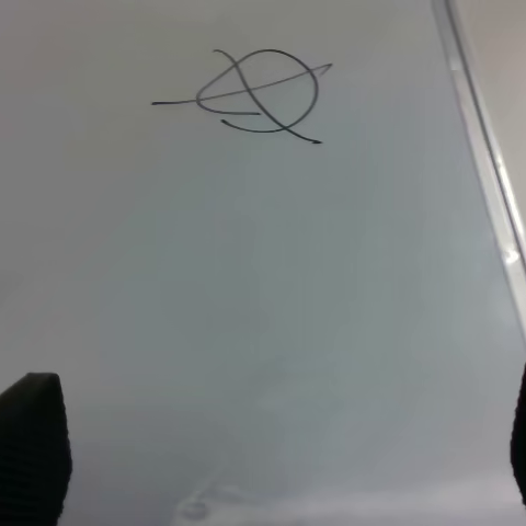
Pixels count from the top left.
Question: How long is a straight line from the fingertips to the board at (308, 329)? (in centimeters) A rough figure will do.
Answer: About 29 centimeters straight-line.

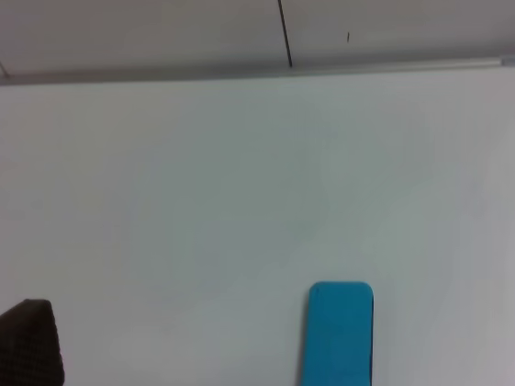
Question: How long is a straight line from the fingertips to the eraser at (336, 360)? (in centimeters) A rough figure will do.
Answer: About 32 centimeters straight-line.

